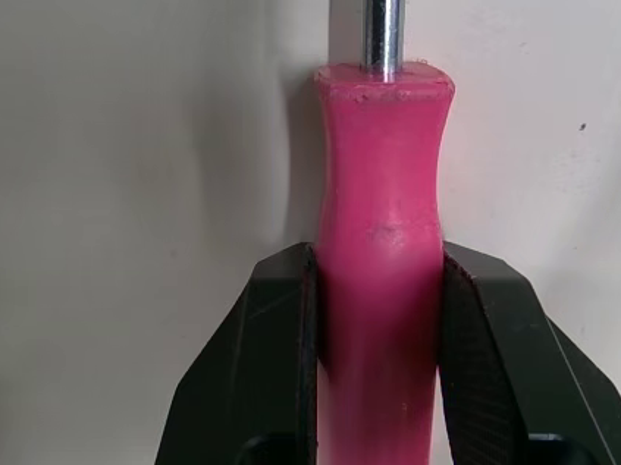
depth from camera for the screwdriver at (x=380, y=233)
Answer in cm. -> 8.4
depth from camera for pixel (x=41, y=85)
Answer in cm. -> 8.6
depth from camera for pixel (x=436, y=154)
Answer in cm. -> 8.5
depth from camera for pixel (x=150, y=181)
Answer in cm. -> 9.3
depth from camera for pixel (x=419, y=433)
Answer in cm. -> 9.7
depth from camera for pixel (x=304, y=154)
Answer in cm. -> 9.0
